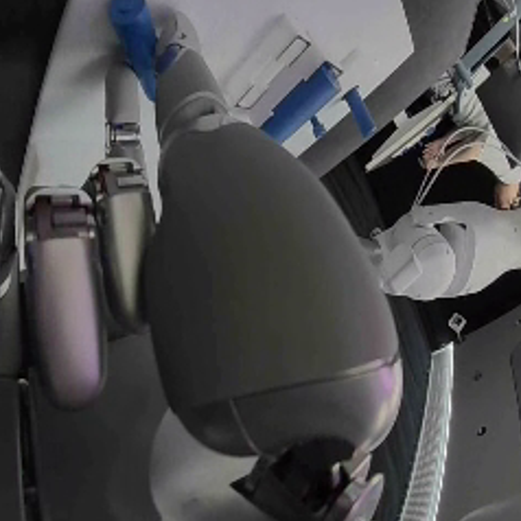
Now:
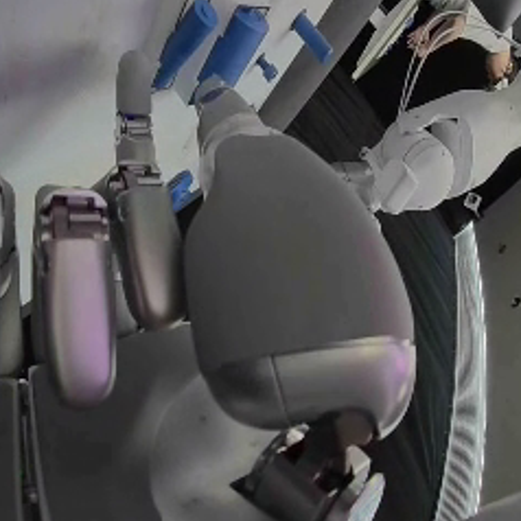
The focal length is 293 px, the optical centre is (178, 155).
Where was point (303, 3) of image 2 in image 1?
[357, 79]
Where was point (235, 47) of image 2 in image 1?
[310, 96]
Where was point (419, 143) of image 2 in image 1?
[427, 237]
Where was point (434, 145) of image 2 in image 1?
[441, 242]
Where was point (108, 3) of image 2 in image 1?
[236, 14]
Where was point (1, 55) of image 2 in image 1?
[148, 14]
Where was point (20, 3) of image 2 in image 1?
out of view
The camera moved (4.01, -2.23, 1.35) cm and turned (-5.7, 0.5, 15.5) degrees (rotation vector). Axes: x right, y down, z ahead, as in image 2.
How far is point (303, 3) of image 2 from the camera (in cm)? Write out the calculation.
Match in image 1: (357, 79)
Lens distortion: too large to triangulate
Estimated depth ≈ 25.3 cm
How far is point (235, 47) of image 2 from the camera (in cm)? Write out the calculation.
Match in image 1: (310, 96)
Lens distortion: too large to triangulate
Estimated depth ≈ 16.2 cm
